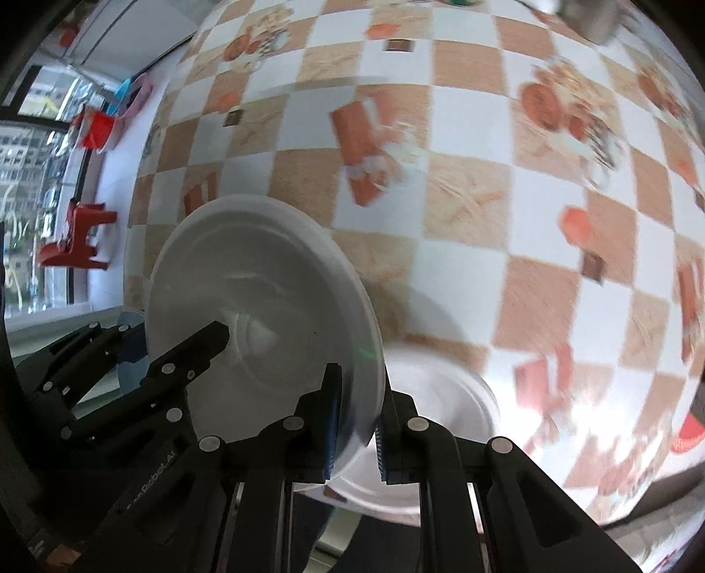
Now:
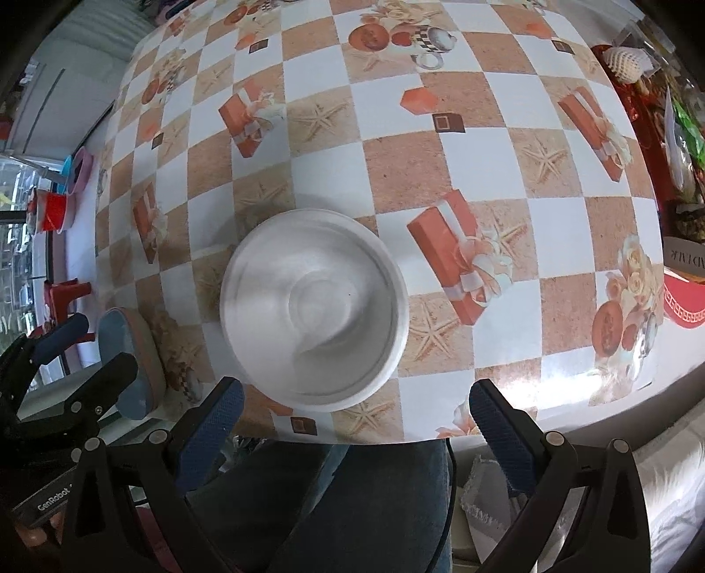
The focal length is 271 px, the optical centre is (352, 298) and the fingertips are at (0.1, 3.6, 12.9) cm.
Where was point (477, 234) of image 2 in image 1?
[566, 392]
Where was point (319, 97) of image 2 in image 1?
[473, 165]
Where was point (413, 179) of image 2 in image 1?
[540, 322]
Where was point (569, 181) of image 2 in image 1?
[652, 357]
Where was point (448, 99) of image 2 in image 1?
[601, 237]
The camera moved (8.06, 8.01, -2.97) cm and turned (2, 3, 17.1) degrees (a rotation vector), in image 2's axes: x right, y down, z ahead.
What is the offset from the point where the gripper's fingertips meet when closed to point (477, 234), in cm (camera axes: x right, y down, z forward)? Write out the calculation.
In image 1: (566, 392)
Lens distortion: too large to triangulate
Depth by eye: about 19.6 cm
Right of the camera: about 10.0 cm
Down from the camera: about -5.2 cm
Offset = (right, down, depth) - fingertips = (10.0, -5.2, 19.6) - (0.1, 3.6, 12.9) = (9.9, -8.8, 6.7) cm
Between the fingers? no
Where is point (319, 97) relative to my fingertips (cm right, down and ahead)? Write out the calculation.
In image 1: (473, 165)
Lens distortion: too large to triangulate
Depth by eye: about 20.6 cm
Right of the camera: about -3.1 cm
Down from the camera: about -19.4 cm
Offset = (right, down, depth) - fingertips = (-3.1, -19.4, 20.6) - (0.1, 3.6, 12.9) = (-3.2, -23.0, 7.7) cm
Between the fingers? no
